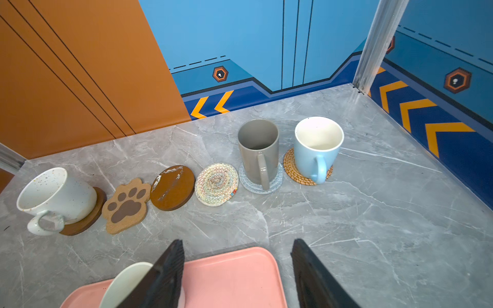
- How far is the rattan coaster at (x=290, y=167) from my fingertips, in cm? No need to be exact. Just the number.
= 33
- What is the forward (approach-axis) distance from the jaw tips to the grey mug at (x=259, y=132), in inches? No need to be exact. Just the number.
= 11
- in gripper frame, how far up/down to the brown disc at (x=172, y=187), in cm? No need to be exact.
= 17 down
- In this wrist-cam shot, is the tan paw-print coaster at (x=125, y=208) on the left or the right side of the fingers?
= left
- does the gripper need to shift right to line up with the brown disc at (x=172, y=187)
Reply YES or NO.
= NO
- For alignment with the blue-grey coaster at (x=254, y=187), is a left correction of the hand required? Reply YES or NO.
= NO
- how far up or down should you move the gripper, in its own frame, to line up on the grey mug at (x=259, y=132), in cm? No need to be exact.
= 5 down
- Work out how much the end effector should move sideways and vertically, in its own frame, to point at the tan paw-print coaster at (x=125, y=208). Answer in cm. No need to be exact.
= 26 to the left, 21 down
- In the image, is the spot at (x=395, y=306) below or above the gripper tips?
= below
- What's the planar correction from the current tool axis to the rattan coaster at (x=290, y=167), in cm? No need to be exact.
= 12 to the right, 13 down
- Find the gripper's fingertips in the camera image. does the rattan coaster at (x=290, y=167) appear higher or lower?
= higher
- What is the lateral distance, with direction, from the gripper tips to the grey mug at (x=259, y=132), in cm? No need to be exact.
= 4 to the right
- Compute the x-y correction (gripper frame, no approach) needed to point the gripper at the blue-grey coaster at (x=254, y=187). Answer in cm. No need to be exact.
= 3 to the right, 16 down
